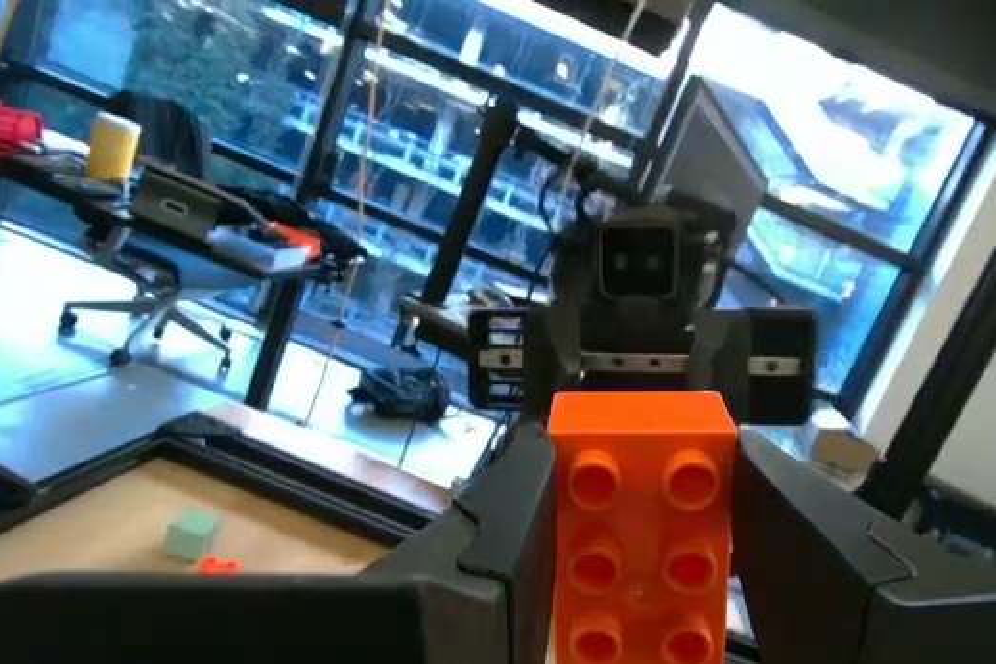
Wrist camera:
In reality, the mint-green cube at (194, 528) is 0.040 m wide.
The distance between the lens and the mint-green cube at (194, 528) is 0.548 m.
